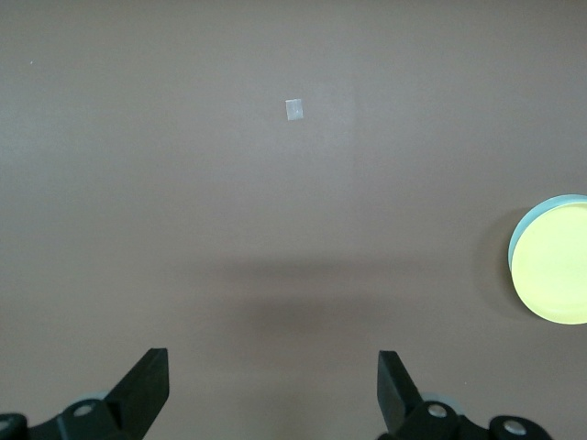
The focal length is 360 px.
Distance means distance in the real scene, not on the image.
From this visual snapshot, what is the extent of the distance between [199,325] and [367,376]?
297mm

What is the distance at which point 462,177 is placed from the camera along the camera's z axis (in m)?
0.54

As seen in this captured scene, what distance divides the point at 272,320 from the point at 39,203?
1.417ft

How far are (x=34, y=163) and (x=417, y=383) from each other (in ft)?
2.40

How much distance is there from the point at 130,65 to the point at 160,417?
1.960 feet

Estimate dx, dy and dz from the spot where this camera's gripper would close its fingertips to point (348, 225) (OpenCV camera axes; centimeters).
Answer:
(9.2, -5.9, 39.9)

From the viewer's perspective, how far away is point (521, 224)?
540mm

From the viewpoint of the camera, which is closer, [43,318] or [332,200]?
[332,200]

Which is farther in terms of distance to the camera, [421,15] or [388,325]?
[388,325]

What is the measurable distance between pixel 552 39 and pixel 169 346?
763mm

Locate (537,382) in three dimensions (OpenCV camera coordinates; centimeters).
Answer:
(40.1, 26.5, 58.8)

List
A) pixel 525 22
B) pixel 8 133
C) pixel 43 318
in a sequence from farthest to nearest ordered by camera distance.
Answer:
pixel 43 318, pixel 8 133, pixel 525 22

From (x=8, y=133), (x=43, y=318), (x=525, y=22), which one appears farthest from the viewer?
(x=43, y=318)

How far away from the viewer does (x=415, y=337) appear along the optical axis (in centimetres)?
58.6

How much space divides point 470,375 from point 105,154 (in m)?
0.70

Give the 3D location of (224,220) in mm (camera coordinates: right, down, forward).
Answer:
(-116, -6, 572)

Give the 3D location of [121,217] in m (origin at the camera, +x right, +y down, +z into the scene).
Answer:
(-0.287, -0.010, 0.580)

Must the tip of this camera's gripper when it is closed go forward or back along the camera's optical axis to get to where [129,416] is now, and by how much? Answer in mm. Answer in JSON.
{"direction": "back", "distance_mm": 47}

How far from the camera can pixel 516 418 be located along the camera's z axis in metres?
0.10

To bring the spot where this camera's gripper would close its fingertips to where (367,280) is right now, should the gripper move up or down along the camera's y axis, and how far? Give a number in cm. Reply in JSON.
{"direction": "down", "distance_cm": 3.0}

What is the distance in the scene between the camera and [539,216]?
0.52m

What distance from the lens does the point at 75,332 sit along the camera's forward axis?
24.26 inches

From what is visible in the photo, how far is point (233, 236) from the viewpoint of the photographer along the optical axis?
57.5cm

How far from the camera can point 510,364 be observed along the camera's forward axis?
585 millimetres

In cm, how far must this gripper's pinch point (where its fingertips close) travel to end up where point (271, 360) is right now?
47.4

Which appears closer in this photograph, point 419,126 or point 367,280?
point 419,126

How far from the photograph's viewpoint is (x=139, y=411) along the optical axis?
123mm
